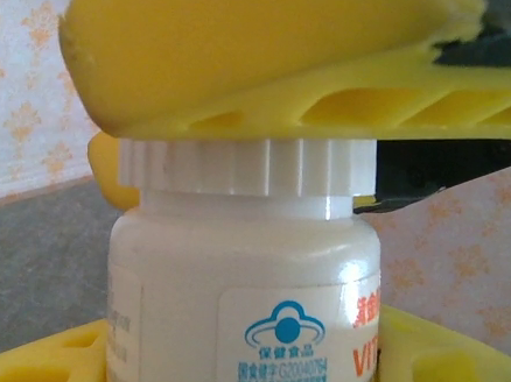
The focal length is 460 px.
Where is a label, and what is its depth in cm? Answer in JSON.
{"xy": [296, 347], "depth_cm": 5.9}
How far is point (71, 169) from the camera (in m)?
0.698
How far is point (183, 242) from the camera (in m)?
0.060
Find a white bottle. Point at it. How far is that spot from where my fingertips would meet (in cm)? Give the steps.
Where the fingertips would meet: pixel (241, 332), depth ≈ 9.4 cm
White bottle: pixel (245, 263), depth ≈ 5.8 cm
Forward = object depth - fingertip depth = 5.8 - 9.4 = -3.6 cm
Right of the fingertips ≈ 0.0 cm
Down from the fingertips ≈ -2.2 cm
Straight-line distance = √(forward² + right² + down²) = √((-3.6)² + 0.0² + (-2.2)²) = 4.2 cm
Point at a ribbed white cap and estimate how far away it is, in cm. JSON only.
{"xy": [256, 168], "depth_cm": 6.0}
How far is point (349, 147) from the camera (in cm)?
6.5
